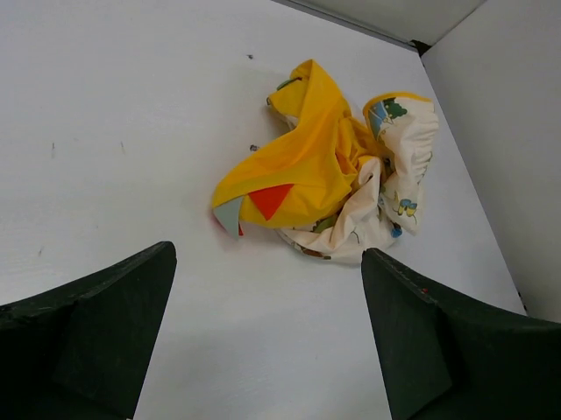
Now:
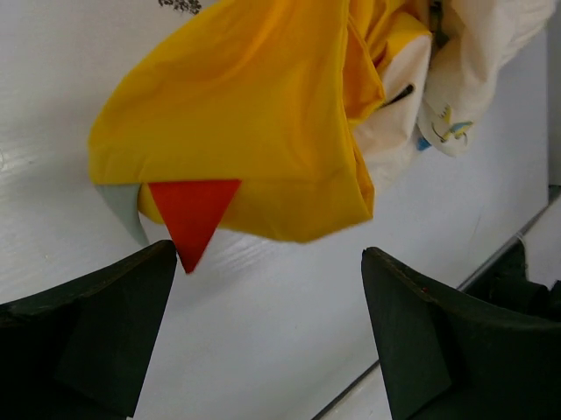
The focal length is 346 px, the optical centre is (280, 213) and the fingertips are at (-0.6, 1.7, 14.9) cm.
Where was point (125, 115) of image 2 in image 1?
[240, 173]
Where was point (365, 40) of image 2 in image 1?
[349, 159]
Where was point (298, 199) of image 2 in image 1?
[318, 192]
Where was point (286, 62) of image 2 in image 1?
[311, 153]
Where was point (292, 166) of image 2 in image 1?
[316, 182]
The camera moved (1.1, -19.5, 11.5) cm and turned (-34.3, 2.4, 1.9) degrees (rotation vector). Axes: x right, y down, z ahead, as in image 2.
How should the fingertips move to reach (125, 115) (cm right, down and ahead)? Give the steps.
In image 1: (240, 173)
Lens distortion: small
Without the rotation = (240, 173) rotated by (34.3, -2.4, -1.9) degrees = (204, -86)
Shift in y = -86 - 115 = -201 px
Pixels from centre = -86 - 213 = -299 px
Depth = (focal length * move down - pixels from centre * move ahead) / shift = (346 * (-19.5) - (-299) * 11.5) / (-201) = (-6747 - (-3438.5)) / (-201) = -3308.5 / (-201) = 16.5 cm
Right of the camera = (x - centre x) * depth / focal length = (125 - 280) * 16.5 / 346 = -7.4 cm
Down from the camera = (y - centre y) * depth / focal length = (115 - 213) * 16.5 / 346 = -4.7 cm
From the fingertips = (right, down, depth) - fingertips = (-7.4, -4.7, 16.5) - (-0.6, 1.7, 14.9) = (-6.8, -6.4, 1.6) cm
If I closed now, would that point be between the fingertips? no
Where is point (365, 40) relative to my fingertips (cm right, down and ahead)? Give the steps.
In image 1: (349, 159)
Lens distortion: small
Without the rotation = (349, 159) rotated by (34.3, -2.4, -1.9) degrees = (348, -113)
Shift in y = -113 - 40 = -153 px
Pixels from centre = -113 - 213 = -326 px
Depth = (focal length * move down - pixels from centre * move ahead) / shift = (346 * (-19.5) - (-326) * 11.5) / (-153) = (-6747 - (-3749)) / (-153) = -2998 / (-153) = 19.6 cm
Right of the camera = (x - centre x) * depth / focal length = (365 - 280) * 19.6 / 346 = 4.8 cm
Down from the camera = (y - centre y) * depth / focal length = (40 - 213) * 19.6 / 346 = -9.8 cm
From the fingertips = (right, down, depth) - fingertips = (4.8, -9.8, 19.6) - (-0.6, 1.7, 14.9) = (5.4, -11.5, 4.7) cm
If I closed now, would that point be between the fingertips? no
